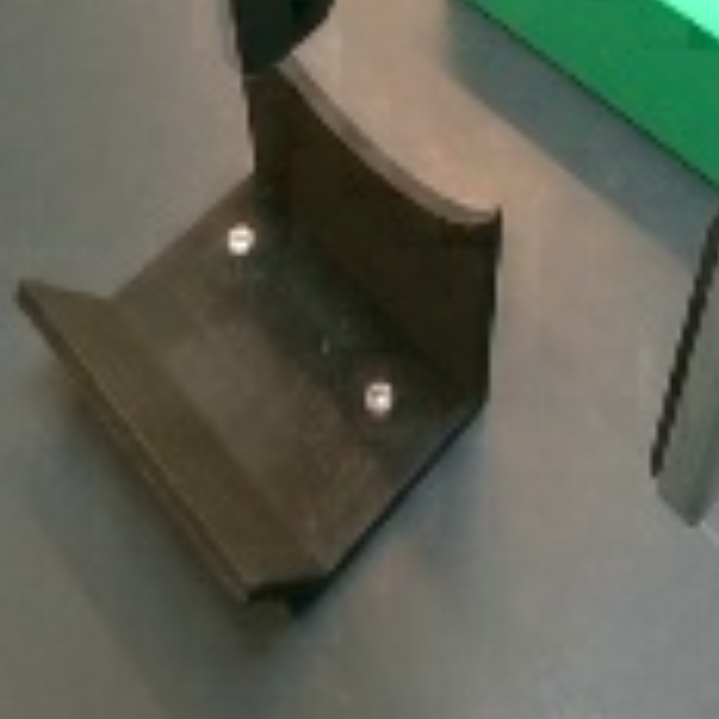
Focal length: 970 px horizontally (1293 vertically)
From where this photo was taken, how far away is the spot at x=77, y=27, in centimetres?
44.2 centimetres
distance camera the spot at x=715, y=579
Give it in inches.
12.1 inches
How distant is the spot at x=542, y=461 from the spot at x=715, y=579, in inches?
2.5 inches
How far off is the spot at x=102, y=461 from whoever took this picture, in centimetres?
33.9 centimetres
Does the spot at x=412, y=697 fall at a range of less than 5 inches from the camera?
Nope
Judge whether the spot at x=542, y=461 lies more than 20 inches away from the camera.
Nope
